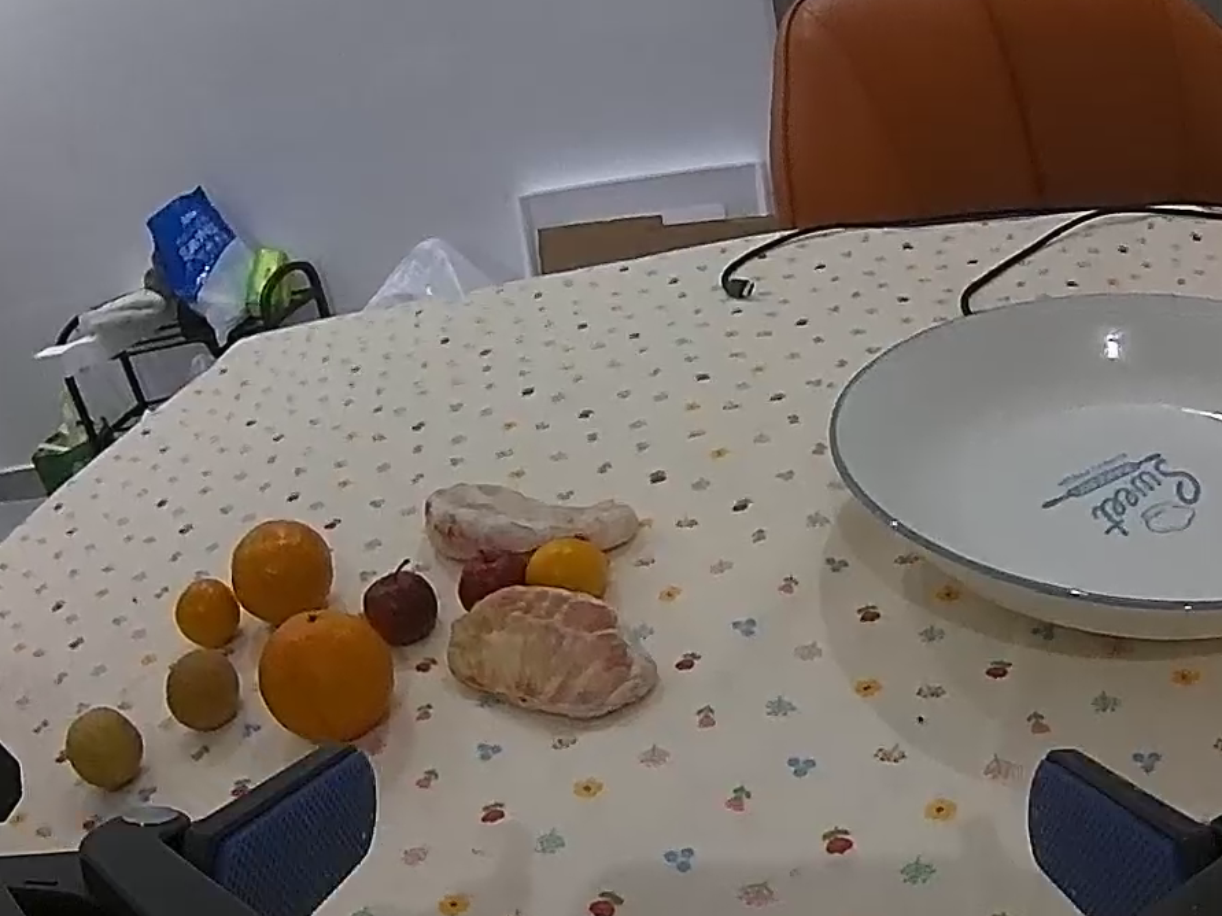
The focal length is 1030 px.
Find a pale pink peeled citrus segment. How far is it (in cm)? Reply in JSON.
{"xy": [557, 653], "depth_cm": 29.5}
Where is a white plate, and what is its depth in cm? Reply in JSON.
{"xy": [1121, 466], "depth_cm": 34.3}
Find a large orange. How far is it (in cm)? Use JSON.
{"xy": [283, 565], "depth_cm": 34.8}
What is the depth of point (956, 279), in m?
0.546
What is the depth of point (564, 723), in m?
0.289
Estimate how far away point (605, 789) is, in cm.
26.2
